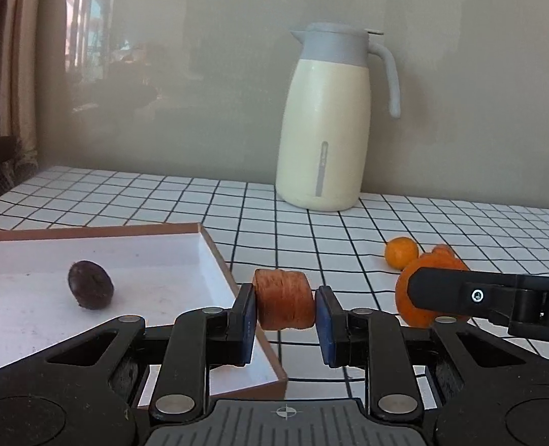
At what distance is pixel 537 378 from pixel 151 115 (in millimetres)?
668

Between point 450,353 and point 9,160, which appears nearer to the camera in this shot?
point 450,353

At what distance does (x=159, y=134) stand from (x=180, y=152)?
49mm

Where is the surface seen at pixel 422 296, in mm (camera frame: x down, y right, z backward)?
(32, 64, -155)

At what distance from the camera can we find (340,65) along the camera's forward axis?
476 millimetres

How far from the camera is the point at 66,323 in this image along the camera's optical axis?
10.26 inches

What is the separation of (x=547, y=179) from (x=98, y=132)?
92.2 cm

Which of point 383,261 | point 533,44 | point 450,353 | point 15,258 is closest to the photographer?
point 450,353

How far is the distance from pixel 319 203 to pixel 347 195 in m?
0.047

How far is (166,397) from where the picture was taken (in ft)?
0.211

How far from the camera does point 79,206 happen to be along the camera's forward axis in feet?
1.562

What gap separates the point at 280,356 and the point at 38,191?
457 mm

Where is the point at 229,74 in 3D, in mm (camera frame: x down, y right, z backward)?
(-249, -78, -605)

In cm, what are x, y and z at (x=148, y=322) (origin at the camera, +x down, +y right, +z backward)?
(7.9, -9.9, -28.2)

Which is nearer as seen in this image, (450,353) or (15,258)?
(450,353)

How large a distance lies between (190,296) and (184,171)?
0.387 metres

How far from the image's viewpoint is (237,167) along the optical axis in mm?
663

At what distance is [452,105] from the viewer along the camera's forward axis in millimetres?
619

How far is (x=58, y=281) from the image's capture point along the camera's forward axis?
307 millimetres

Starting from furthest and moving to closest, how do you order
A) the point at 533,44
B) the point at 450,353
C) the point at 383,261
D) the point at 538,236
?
the point at 533,44
the point at 538,236
the point at 383,261
the point at 450,353

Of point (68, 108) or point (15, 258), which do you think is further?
point (68, 108)

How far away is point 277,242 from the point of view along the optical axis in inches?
17.58

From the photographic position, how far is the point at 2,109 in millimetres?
556
